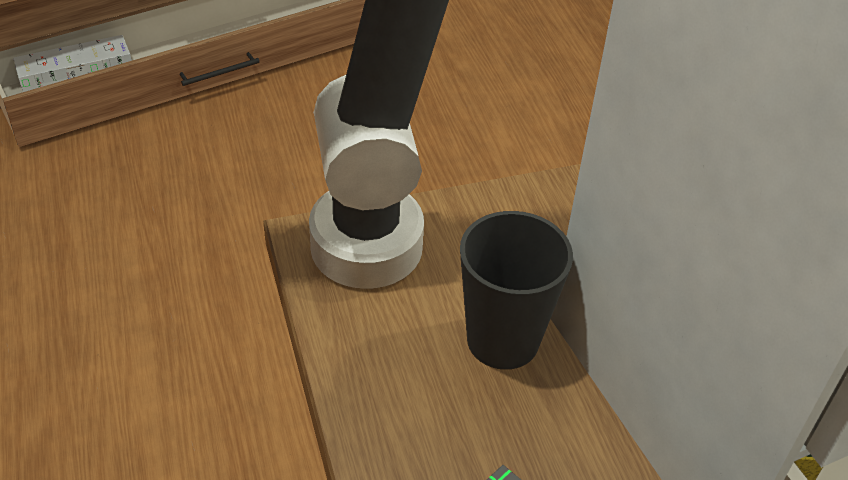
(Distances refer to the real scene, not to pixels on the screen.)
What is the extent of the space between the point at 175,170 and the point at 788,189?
167.3 cm

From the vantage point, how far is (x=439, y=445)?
25.56 inches

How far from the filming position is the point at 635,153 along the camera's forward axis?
1.831 feet

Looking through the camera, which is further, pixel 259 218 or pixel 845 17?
pixel 259 218

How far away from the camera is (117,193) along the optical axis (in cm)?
194.7

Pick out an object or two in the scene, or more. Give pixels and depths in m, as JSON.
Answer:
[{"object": "cup", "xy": [513, 265], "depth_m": 0.692}]

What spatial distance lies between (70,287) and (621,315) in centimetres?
136.9

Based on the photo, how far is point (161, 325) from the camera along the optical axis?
5.702 feet

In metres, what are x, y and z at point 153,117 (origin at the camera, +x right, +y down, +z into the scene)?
(-0.545, -0.247, 2.100)

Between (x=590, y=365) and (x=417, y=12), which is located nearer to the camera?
(x=417, y=12)

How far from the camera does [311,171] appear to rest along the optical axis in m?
2.009

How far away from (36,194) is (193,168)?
29.0 centimetres

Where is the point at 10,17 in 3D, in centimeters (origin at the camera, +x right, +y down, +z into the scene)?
(-78.0, -42.0, 196.9)

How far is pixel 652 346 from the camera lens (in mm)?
601

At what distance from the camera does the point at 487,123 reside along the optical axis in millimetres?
2127

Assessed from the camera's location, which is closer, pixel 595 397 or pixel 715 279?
pixel 715 279

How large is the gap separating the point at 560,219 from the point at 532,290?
0.586 feet

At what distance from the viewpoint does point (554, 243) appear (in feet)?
2.170
